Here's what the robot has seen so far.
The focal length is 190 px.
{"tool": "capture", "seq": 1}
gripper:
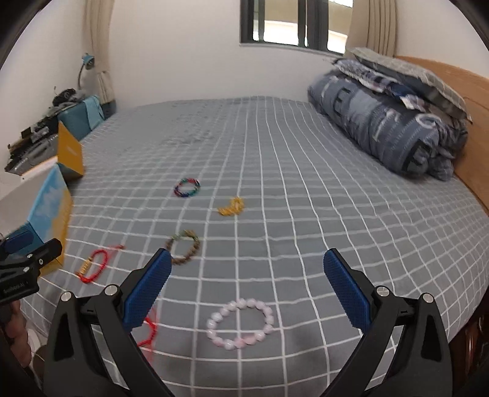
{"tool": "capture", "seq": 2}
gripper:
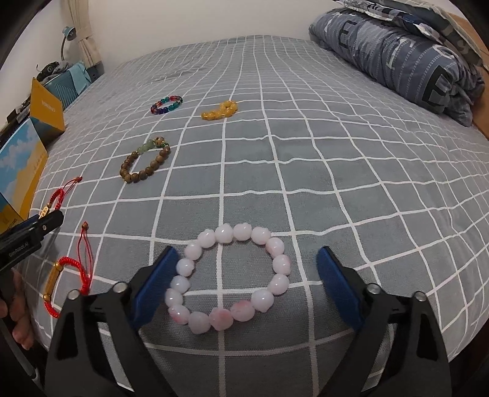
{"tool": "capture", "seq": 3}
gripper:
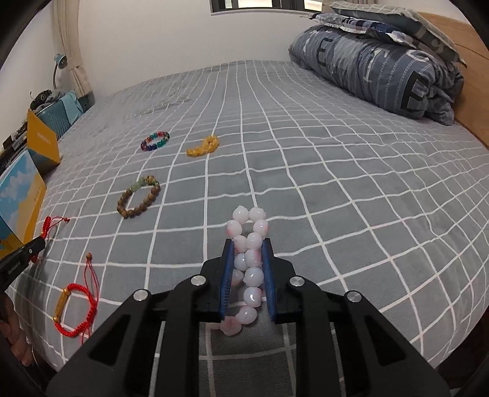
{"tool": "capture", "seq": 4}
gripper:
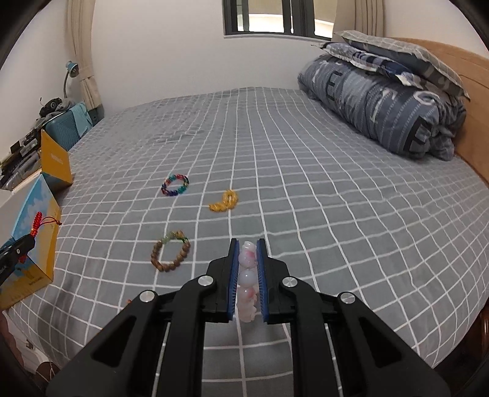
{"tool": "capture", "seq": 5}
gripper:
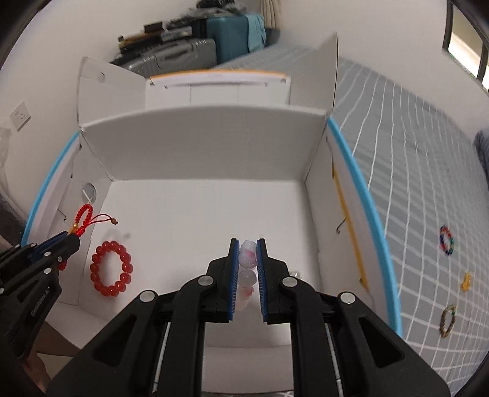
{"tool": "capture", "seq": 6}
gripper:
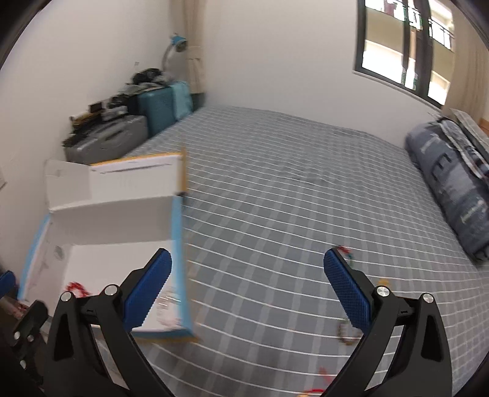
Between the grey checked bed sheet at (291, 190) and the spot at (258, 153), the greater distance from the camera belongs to the spot at (258, 153).
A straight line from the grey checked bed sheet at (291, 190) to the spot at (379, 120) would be 88.6 centimetres long.
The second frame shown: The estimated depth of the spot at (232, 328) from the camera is 8.1 centimetres.
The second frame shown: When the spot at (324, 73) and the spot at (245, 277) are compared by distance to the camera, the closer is the spot at (245, 277).
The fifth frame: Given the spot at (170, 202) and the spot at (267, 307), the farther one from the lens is the spot at (170, 202).
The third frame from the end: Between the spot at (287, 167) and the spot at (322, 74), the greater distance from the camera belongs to the spot at (322, 74).
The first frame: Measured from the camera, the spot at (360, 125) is 62.3 centimetres away.
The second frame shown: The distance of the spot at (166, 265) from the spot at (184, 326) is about 3.6 centimetres.
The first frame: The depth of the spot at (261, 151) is 60.2 centimetres.
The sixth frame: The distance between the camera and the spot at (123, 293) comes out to 6.1 centimetres.
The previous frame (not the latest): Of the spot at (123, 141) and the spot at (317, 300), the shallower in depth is the spot at (317, 300).
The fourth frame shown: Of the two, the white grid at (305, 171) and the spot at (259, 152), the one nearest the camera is the white grid at (305, 171).
